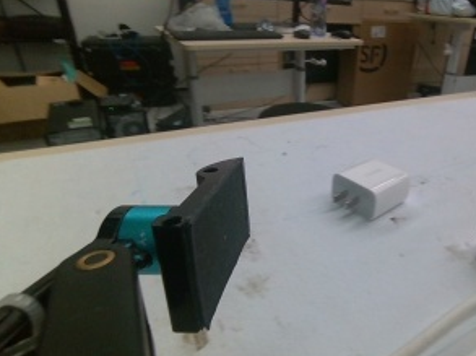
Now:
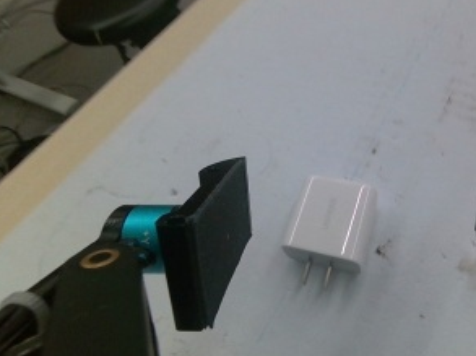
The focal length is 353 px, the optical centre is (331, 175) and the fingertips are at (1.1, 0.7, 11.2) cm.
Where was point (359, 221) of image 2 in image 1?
[389, 185]
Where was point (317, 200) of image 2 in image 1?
[369, 166]
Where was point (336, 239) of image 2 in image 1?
[370, 183]
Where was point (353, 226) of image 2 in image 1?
[384, 185]
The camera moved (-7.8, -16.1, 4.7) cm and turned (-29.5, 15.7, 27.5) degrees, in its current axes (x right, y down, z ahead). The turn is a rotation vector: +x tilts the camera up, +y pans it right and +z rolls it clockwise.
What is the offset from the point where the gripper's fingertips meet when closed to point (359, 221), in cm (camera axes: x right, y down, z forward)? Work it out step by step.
Match in image 1: (389, 185)
Lens distortion: small
Corrected for the turn = (389, 185) rotated by (29.5, -15.7, -27.5) degrees = (244, -13)
Parallax in y = -13 - 221 = -234 px
Pixels from centre = -13 - 175 = -188 px
Depth = (focal length × move down - pixels from centre × move ahead) / parallax = (353 × (-16.1) - (-188) × 4.7) / (-234) = (-5683.3 - (-883.6)) / (-234) = -4799.7 / (-234) = 20.5 cm
Right of the camera = (x - centre x) × depth / focal length = (359 - 331) × 20.5 / 353 = 1.6 cm
Down from the camera = (y - centre y) × depth / focal length = (221 - 175) × 20.5 / 353 = 2.7 cm
From the fingertips = (right, down, depth) - fingertips = (1.6, 2.7, 20.5) - (1.1, 0.7, 11.2) = (0.5, 2.0, 9.3) cm
Is that point where the fingertips would close? no
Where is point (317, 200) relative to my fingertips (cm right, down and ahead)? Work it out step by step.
Match in image 1: (369, 166)
Lens distortion: small
Corrected for the turn = (369, 166) rotated by (29.5, -15.7, -27.5) degrees = (211, -26)
Parallax in y = -26 - 200 = -226 px
Pixels from centre = -26 - 175 = -201 px
Depth = (focal length × move down - pixels from centre × move ahead) / parallax = (353 × (-16.1) - (-201) × 4.7) / (-226) = (-5683.3 - (-944.7)) / (-226) = -4738.6 / (-226) = 21.0 cm
Right of the camera = (x - centre x) × depth / focal length = (317 - 331) × 21.0 / 353 = -0.8 cm
Down from the camera = (y - centre y) × depth / focal length = (200 - 175) × 21.0 / 353 = 1.5 cm
From the fingertips = (right, down, depth) - fingertips = (-0.8, 1.5, 21.0) - (1.1, 0.7, 11.2) = (-1.9, 0.8, 9.8) cm
Is that point where the fingertips would close? no
